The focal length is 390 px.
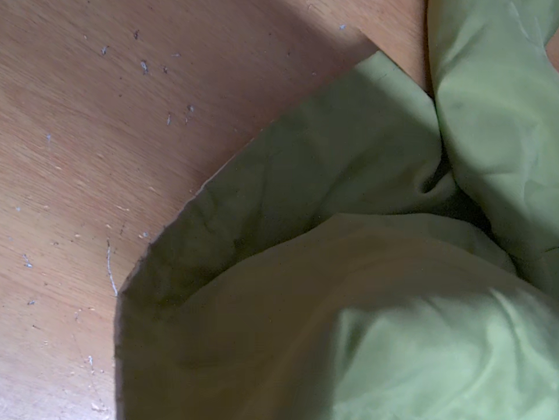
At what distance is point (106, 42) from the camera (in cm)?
24.7

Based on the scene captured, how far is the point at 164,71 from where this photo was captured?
261 mm

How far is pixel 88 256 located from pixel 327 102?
0.189 metres

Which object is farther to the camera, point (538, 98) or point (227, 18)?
point (538, 98)

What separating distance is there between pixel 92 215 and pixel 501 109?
0.299 m

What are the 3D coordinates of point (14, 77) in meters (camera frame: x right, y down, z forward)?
(-0.156, -0.072, 0.223)

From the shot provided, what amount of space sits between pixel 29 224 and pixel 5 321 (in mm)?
56

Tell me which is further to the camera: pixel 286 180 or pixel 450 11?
pixel 450 11

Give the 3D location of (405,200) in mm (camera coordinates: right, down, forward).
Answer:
(94, -4, 314)

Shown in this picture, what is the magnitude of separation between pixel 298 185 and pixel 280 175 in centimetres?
1.5

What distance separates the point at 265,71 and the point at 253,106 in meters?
0.025

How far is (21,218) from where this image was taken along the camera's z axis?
219mm

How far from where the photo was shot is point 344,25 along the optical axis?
32.2 cm

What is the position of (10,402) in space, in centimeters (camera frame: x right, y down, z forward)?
(-16.3, 10.9, 20.9)

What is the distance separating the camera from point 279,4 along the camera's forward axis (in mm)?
299

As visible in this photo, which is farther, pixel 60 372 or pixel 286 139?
pixel 286 139

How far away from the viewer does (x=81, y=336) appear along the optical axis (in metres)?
0.229

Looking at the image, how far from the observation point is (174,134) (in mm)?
262

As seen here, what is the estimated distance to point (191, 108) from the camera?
0.268 m

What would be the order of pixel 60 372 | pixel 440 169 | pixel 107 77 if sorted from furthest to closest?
pixel 440 169, pixel 107 77, pixel 60 372

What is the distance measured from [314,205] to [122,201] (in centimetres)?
13.1

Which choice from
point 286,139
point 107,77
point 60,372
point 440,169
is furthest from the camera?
point 440,169

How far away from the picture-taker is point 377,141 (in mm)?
305
